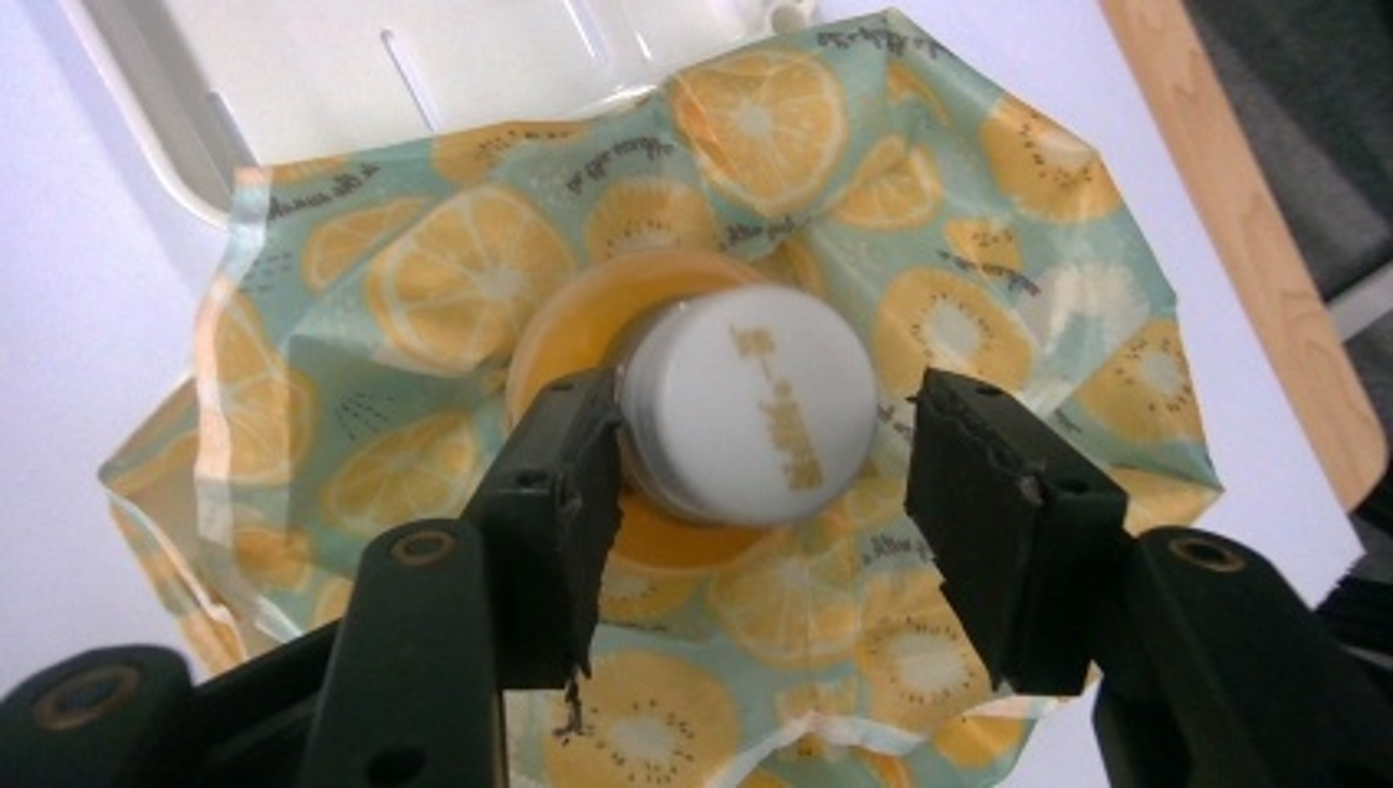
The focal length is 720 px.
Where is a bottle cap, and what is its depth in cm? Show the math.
Position in the image: (747, 389)
Edges: (749, 287), (749, 523)
Apparent span = 523 - 287 = 236 px
True span ≈ 3.1 cm
Depth = focal length * true span / apparent span = 720 * 3.1 / 236 = 9.5 cm
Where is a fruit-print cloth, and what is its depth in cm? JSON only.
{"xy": [829, 155], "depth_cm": 20.4}
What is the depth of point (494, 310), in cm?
15.3
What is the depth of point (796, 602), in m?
0.18
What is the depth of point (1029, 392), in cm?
20.0
